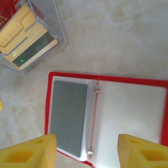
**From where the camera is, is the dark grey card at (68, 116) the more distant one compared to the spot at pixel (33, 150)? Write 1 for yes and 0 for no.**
1

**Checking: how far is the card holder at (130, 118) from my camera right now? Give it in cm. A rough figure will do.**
14 cm

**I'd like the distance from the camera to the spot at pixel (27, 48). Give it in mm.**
202 mm

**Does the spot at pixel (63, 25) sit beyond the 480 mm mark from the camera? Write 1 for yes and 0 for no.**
0

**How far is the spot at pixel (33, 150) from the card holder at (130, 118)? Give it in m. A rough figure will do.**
0.10 m

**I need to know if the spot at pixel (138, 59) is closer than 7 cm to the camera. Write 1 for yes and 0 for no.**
0

